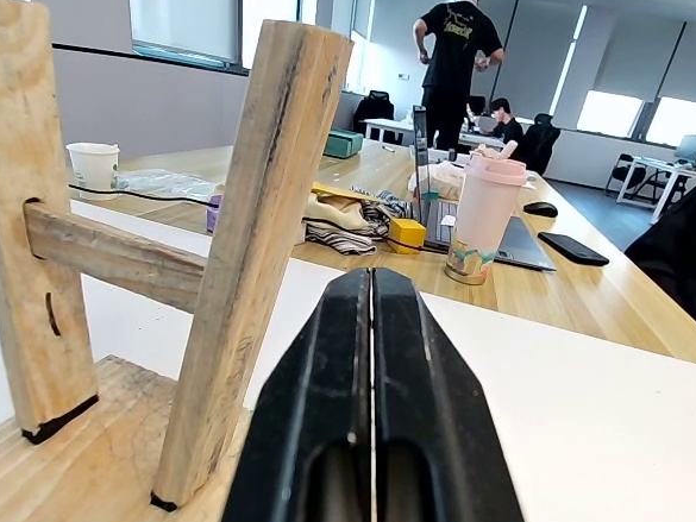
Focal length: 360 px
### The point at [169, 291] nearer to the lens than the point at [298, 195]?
no

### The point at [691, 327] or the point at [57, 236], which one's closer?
the point at [57, 236]

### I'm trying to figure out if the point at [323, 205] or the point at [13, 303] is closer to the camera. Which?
the point at [13, 303]

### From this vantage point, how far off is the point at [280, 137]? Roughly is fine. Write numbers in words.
twelve centimetres

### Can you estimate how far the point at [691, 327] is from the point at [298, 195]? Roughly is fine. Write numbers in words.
sixty-four centimetres

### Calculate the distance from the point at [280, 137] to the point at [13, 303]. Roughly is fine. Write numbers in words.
sixteen centimetres

